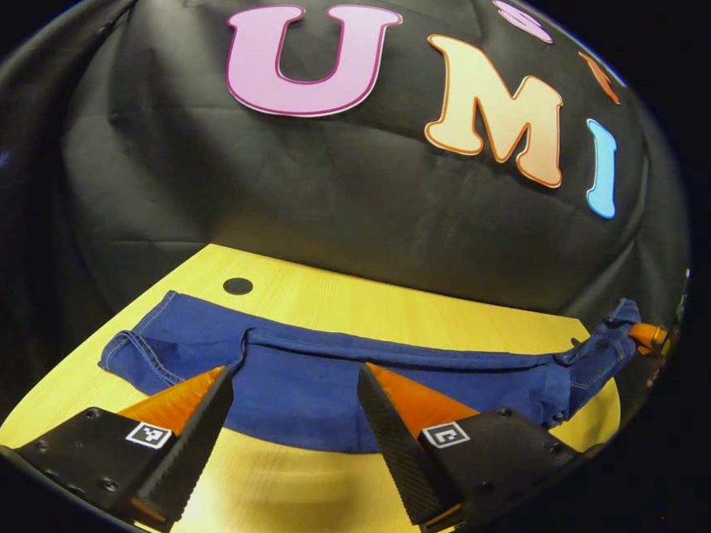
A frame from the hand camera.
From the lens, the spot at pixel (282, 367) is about 0.311 m away.
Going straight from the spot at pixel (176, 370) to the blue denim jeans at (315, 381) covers 0.173 m.
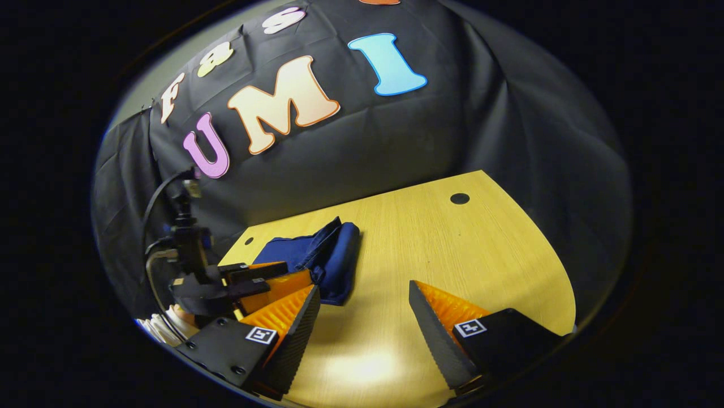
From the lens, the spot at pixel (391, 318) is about 0.267 m away.
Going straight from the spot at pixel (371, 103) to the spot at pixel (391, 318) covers 0.608 m.
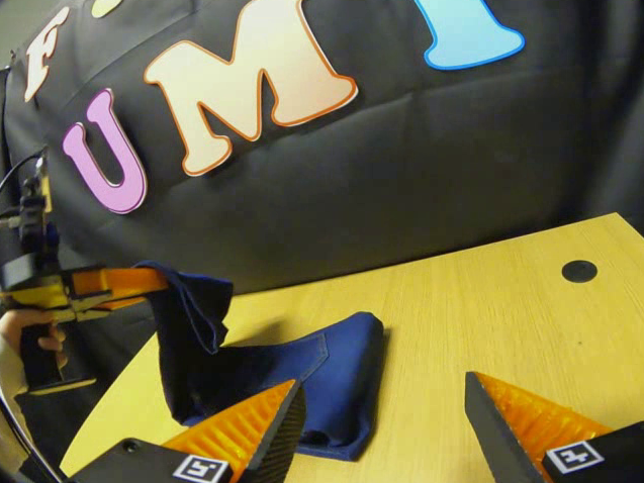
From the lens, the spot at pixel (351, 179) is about 0.556 m away.
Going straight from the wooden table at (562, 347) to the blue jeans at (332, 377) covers 0.289 m.
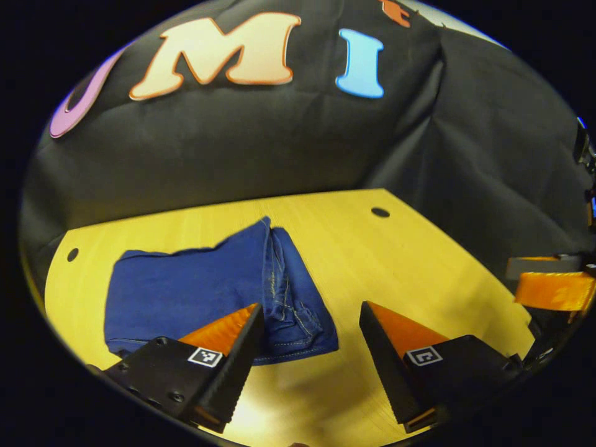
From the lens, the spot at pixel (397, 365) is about 0.057 m away.
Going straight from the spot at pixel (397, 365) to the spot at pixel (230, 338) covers 0.086 m.
